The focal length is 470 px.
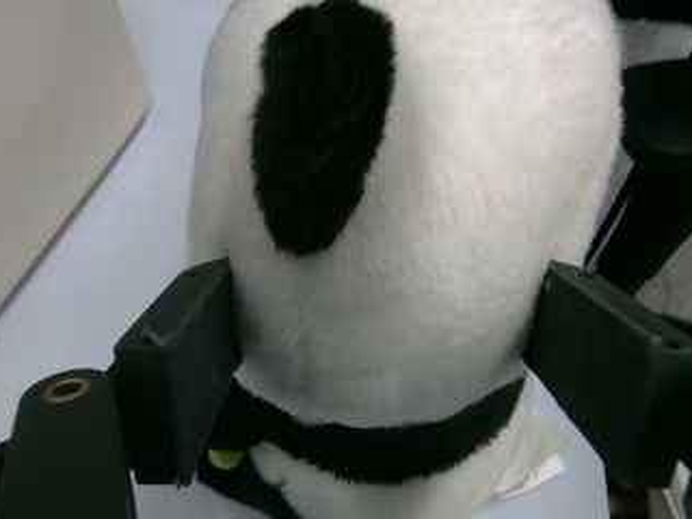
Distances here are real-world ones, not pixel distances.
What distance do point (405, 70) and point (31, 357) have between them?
0.862 feet

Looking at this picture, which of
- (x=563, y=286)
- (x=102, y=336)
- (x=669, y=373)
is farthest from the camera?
(x=102, y=336)

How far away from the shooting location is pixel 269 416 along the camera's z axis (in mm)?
137

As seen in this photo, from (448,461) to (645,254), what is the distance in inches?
16.34

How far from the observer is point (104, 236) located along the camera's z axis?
0.294 m

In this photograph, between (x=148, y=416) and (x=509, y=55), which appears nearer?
(x=148, y=416)

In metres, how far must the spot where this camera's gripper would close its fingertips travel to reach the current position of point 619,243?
0.433

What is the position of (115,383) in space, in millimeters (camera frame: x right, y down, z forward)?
(-33, 18, 66)

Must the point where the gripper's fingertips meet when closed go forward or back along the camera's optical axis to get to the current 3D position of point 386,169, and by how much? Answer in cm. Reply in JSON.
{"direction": "back", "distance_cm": 2.1}

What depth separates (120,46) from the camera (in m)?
0.286

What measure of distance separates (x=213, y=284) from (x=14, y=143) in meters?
0.212

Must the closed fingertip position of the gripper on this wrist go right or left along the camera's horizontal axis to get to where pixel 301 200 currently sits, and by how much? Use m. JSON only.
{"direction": "left", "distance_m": 0.019}

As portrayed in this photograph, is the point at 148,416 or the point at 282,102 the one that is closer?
the point at 148,416

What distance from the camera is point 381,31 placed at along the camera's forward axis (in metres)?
0.098

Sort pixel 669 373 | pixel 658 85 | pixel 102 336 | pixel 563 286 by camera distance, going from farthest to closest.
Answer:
1. pixel 658 85
2. pixel 102 336
3. pixel 563 286
4. pixel 669 373

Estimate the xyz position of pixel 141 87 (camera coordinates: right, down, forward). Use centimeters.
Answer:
(-14.1, -11.9, 31.9)

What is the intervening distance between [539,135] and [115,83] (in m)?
0.278

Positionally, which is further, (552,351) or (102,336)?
(102,336)

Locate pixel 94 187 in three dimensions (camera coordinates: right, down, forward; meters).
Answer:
(-0.169, -0.049, 0.311)

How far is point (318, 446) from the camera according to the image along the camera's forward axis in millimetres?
137

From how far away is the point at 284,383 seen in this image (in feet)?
0.315

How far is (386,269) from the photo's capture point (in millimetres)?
98

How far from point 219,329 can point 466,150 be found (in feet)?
0.202

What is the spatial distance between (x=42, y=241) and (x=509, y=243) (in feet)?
0.895

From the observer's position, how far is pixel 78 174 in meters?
0.284

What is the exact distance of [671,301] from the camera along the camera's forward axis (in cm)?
103.1

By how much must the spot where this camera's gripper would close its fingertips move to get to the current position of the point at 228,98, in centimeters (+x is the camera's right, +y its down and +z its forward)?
(-3.8, -4.6, 0.3)
